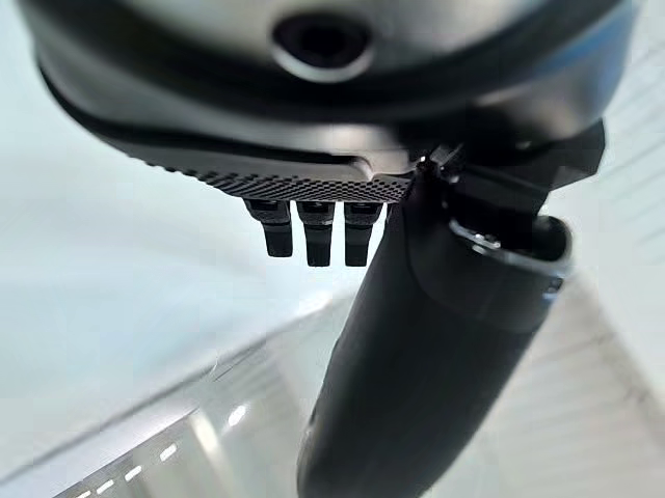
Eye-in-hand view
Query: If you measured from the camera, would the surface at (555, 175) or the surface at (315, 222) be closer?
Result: the surface at (555, 175)
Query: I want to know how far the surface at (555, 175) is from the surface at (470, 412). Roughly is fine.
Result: 0.06 metres
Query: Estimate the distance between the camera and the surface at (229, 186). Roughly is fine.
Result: 0.09 metres
